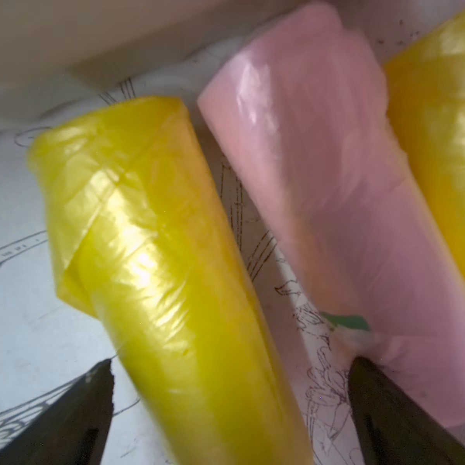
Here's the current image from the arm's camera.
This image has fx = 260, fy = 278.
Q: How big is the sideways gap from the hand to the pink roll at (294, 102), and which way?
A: Right 1.6 centimetres.
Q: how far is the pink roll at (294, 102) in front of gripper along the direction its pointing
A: Approx. 1.4 centimetres.
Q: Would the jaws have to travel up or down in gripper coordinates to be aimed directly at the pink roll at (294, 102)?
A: Up.
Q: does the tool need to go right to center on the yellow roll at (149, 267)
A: No.
